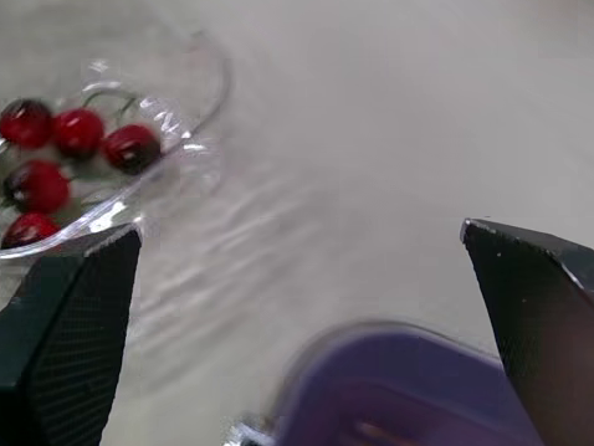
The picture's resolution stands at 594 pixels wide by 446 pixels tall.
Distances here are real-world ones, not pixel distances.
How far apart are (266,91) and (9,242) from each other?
172 mm

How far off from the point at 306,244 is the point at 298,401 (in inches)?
4.66

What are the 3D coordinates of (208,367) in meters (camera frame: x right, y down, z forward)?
(-0.041, 0.067, 0.226)

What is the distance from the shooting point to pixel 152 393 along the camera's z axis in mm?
219

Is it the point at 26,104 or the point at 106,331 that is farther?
the point at 26,104

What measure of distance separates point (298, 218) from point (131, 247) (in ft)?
0.57

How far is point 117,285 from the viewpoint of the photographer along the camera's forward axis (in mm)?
85

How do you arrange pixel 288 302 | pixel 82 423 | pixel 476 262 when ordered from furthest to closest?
pixel 288 302 → pixel 476 262 → pixel 82 423

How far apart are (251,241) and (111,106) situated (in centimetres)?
13.1

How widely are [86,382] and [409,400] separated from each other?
0.15 metres

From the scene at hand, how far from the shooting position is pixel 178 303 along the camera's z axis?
0.786 feet

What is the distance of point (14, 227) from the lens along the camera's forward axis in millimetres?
236

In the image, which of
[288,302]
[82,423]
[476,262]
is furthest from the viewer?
[288,302]

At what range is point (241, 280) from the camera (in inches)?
9.72

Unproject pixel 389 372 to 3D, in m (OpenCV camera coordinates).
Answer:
(0.033, 0.054, 0.182)

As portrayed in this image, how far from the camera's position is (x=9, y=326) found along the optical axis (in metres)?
0.06

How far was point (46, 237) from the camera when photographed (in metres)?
0.24

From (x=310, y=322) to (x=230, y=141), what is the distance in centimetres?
11.7

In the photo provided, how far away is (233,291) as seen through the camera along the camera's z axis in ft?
0.80

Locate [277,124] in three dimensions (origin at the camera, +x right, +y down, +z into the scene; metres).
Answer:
(-0.012, -0.060, 0.294)

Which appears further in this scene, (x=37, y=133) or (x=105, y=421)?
(x=37, y=133)

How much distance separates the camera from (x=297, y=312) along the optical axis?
24.1cm

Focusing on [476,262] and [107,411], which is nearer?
[107,411]
